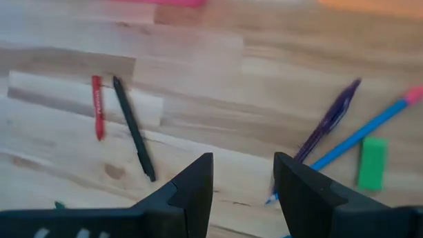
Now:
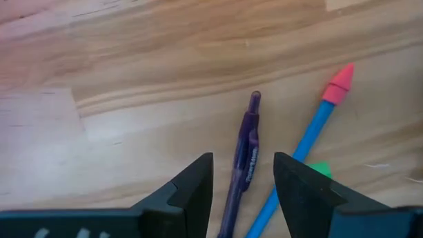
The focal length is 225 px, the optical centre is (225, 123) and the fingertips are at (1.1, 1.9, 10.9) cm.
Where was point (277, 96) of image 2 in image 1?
[372, 87]
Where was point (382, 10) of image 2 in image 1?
out of view
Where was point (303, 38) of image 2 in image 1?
[405, 58]
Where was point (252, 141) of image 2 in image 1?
[346, 105]
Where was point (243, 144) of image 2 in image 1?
[336, 106]
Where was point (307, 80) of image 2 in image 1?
[396, 83]
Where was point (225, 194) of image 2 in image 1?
[309, 133]
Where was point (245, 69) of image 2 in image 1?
[357, 63]
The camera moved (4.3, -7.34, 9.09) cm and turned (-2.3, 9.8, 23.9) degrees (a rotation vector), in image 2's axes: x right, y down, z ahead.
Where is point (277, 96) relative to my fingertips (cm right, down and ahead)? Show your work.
In image 1: (372, 87)
Lens distortion: small
Without the rotation = (372, 87) rotated by (2.3, -9.8, -23.9) degrees = (298, 36)
Disparity in y = 36 - 96 = -60 px
Pixels from centre = 36 - 123 = -87 px
Depth = (focal length × move down - pixels from centre × move ahead) / disparity = (225 × (-7.34) - (-87) × 9.09) / (-60) = (-1651.5 - (-790.83)) / (-60) = -860.67 / (-60) = 14.3 cm
Right of the camera = (x - centre x) × depth / focal length = (277 - 225) × 14.3 / 225 = 3.3 cm
Down from the camera = (y - centre y) × depth / focal length = (96 - 123) × 14.3 / 225 = -1.7 cm
From the fingertips = (right, down, depth) - fingertips = (3.3, -1.7, 14.3) - (1.1, 1.9, 10.9) = (2.2, -3.6, 3.4) cm
Is that point where the fingertips would close? no
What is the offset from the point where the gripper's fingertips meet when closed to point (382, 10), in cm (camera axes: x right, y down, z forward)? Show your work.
In image 1: out of view, so can't triangulate
Depth by eye ≈ 12.8 cm
Right of the camera ≈ 9.1 cm
Down from the camera ≈ -6.5 cm
From the fingertips = (right, down, depth) - fingertips = (9.1, -6.5, 12.8) - (1.1, 1.9, 10.9) = (8.0, -8.4, 1.9) cm
Is that point where the fingertips would close? no
